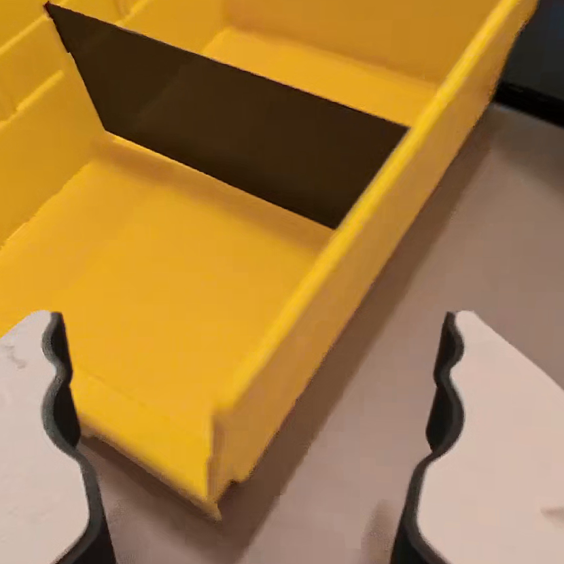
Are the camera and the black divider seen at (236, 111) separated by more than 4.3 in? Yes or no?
Yes
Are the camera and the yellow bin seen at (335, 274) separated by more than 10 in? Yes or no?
No
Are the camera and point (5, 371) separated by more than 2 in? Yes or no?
Yes
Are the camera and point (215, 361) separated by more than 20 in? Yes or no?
No
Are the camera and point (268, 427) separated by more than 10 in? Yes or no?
No
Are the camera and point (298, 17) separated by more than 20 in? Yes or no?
No
